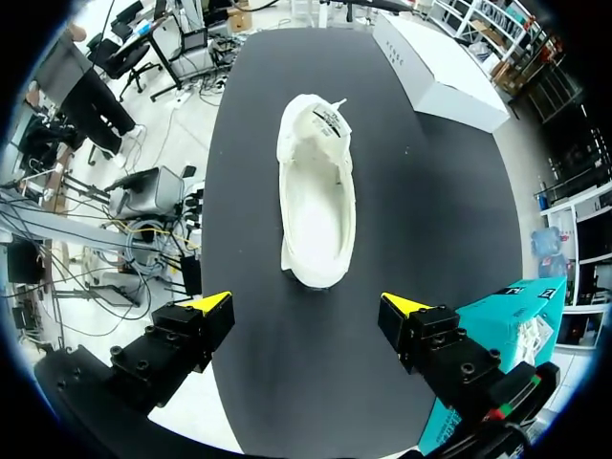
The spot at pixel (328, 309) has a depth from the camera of 0.27 meters.
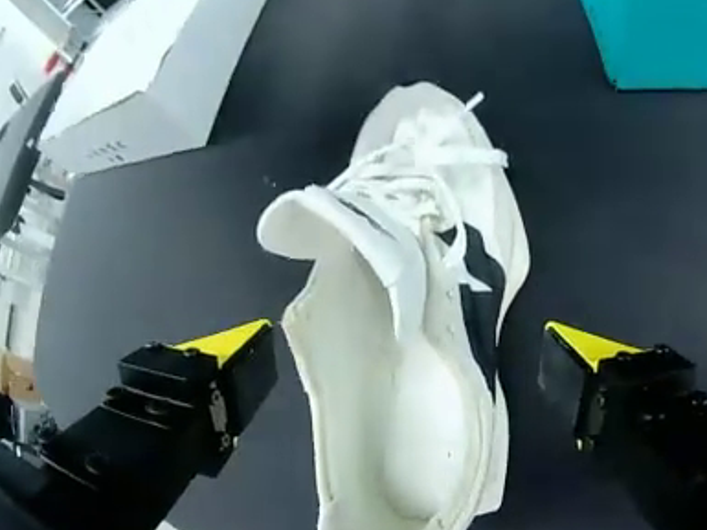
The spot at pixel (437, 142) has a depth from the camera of 0.20 meters.
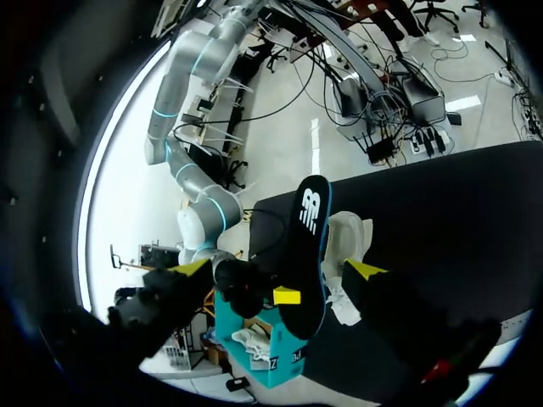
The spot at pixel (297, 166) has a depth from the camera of 1.87 meters.
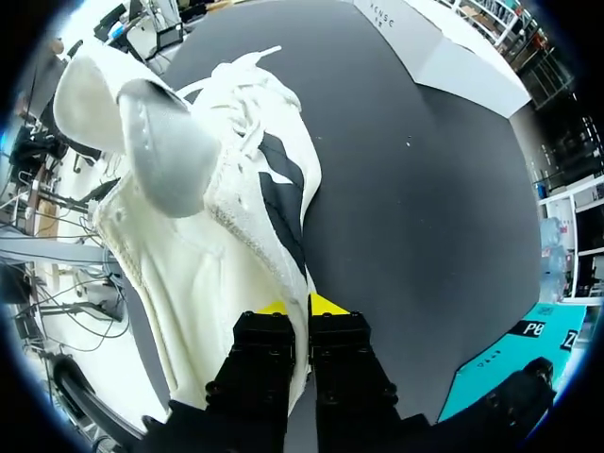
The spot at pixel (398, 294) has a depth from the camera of 0.17 meters.
